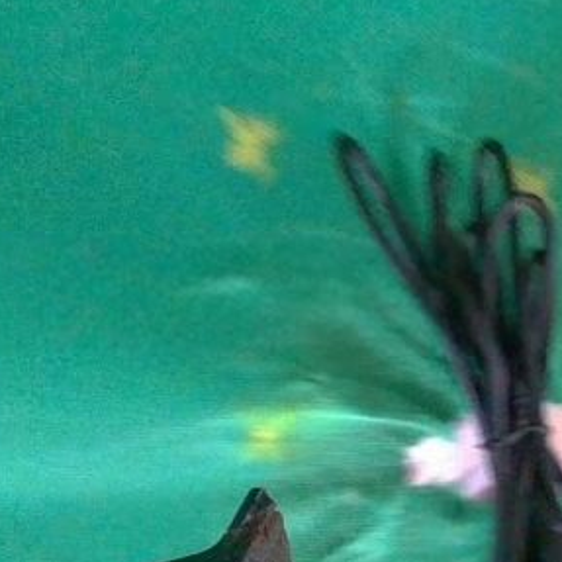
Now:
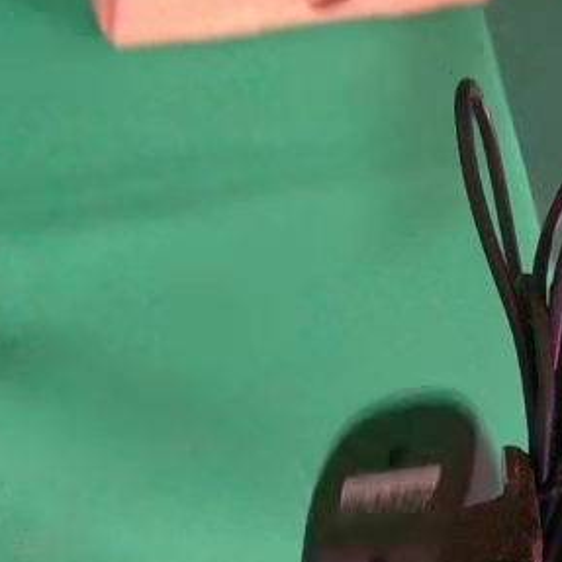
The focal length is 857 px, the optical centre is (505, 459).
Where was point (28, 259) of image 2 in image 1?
out of view
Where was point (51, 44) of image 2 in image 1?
out of view
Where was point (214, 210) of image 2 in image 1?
out of view
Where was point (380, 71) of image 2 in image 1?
out of view
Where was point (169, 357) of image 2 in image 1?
out of view
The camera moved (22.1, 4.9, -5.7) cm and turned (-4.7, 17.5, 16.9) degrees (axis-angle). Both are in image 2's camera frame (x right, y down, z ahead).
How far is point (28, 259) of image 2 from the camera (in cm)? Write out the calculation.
Same point in image 1: out of view, so can't triangulate
Depth by eye ≈ 31.7 cm
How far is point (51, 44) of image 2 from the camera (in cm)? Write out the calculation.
Same point in image 1: out of view, so can't triangulate
Depth by eye ≈ 32.0 cm
